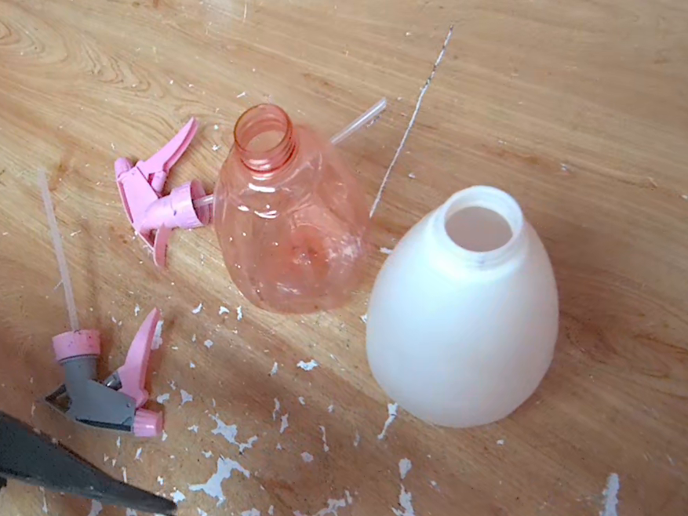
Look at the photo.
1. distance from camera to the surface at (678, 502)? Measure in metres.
0.299 metres
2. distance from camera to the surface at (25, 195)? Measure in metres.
0.386 metres
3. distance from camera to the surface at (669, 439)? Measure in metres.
0.310 metres
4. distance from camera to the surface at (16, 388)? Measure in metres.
0.323 metres
